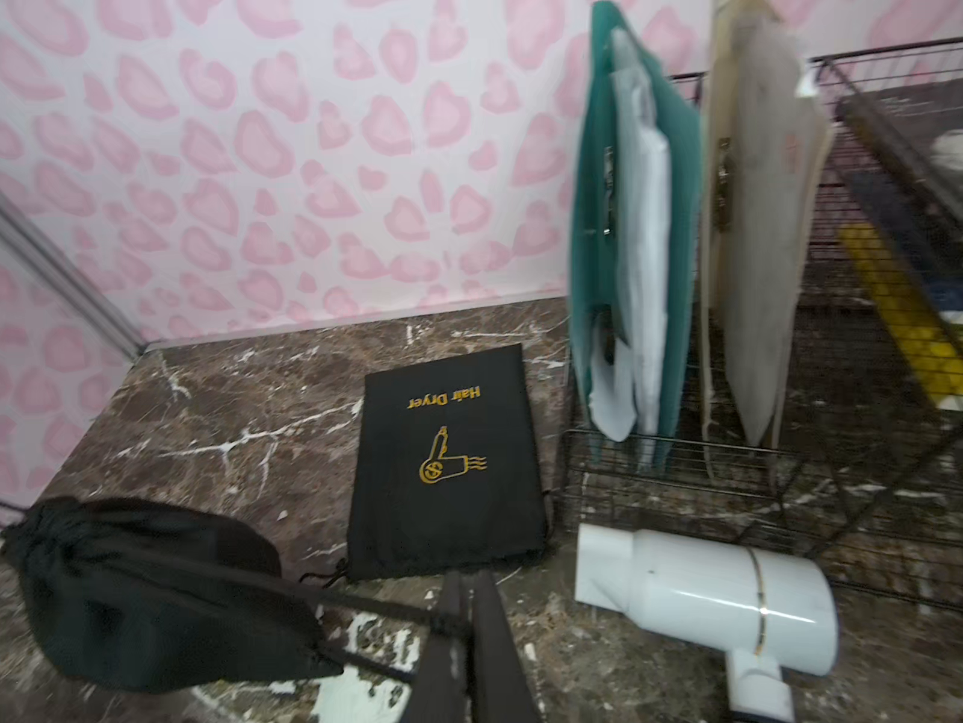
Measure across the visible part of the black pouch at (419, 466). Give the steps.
Actual size ≈ 19.8 cm
Endpoints: (355, 475), (536, 451)
Apparent size = √((536 - 355)² + (475 - 451)²) = 183 px
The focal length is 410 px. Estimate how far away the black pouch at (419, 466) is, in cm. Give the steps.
Depth = focal length · actual size / apparent size = 410 · 19.8 / 183 = 44.4 cm
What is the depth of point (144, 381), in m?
0.643
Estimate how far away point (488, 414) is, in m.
0.467
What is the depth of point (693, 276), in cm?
22.7
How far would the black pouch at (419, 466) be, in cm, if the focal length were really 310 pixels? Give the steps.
Depth = focal length · actual size / apparent size = 310 · 19.8 / 183 = 33.5 cm
